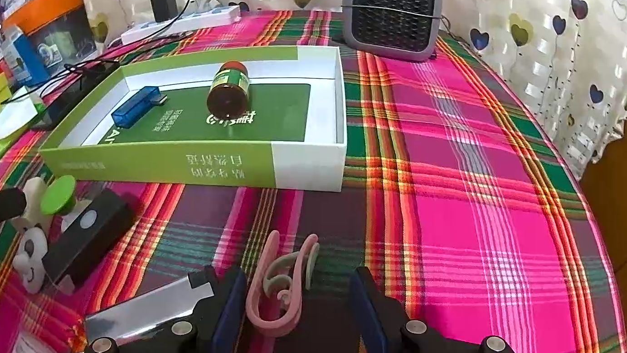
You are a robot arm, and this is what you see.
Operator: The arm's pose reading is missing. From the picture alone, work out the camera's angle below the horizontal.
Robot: 46°
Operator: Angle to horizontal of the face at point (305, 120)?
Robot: 0°
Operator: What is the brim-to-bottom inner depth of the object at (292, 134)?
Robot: 33mm
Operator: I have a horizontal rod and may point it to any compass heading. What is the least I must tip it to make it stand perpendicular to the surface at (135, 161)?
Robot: 2°
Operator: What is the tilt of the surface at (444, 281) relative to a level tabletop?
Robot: 0°
